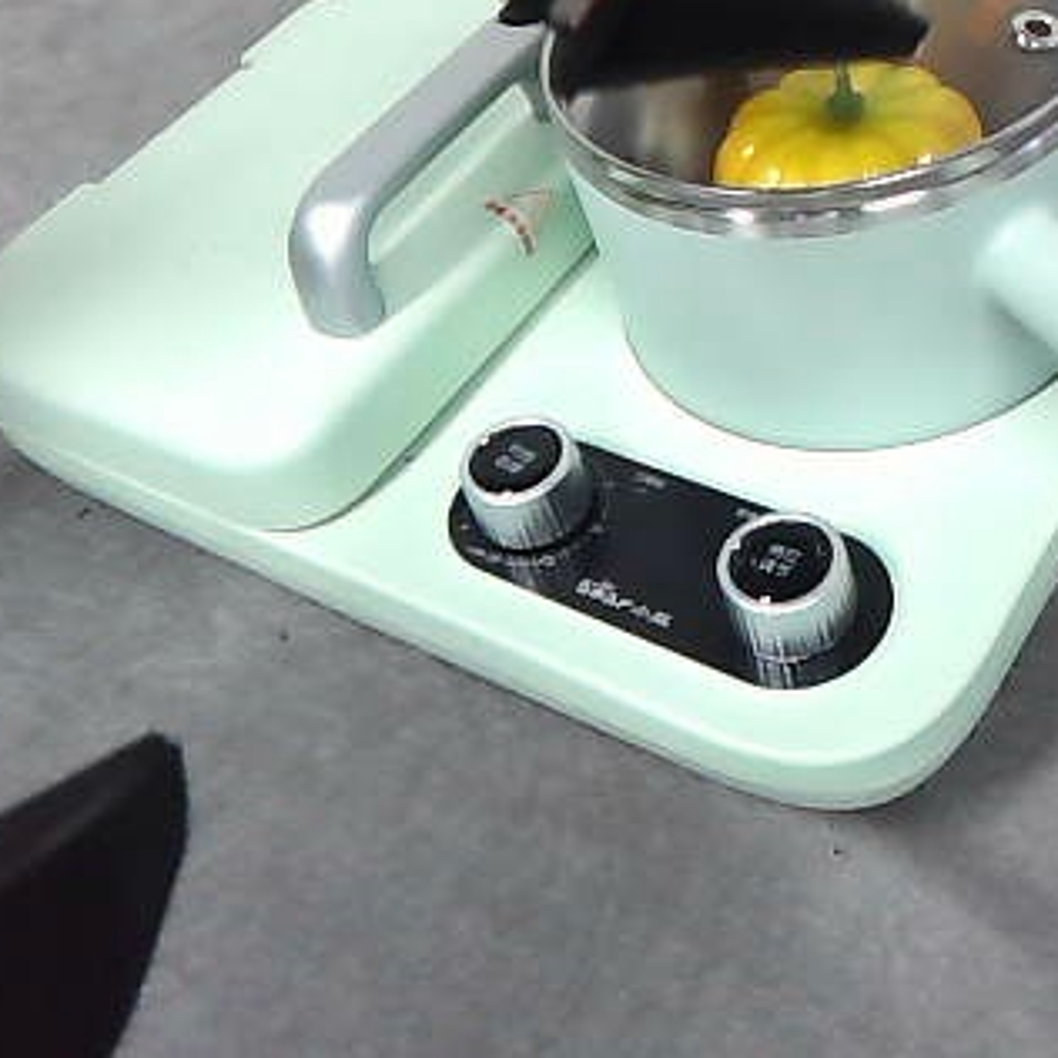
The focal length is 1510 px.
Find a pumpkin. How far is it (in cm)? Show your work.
Pixel: (868, 118)
Edges: (726, 139), (968, 105)
Apparent size = sqrt((968 - 726)^2 + (139 - 105)^2) = 244 px
Actual size ≈ 7.3 cm
Depth = focal length * actual size / apparent size = 1510 * 7.3 / 244 = 45.2 cm
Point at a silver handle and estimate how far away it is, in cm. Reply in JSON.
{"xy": [333, 229], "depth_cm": 42.6}
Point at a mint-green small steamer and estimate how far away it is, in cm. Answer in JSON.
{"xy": [266, 336], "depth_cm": 44.8}
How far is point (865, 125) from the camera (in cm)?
41.7
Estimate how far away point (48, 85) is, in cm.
76.2
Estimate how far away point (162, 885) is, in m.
0.120
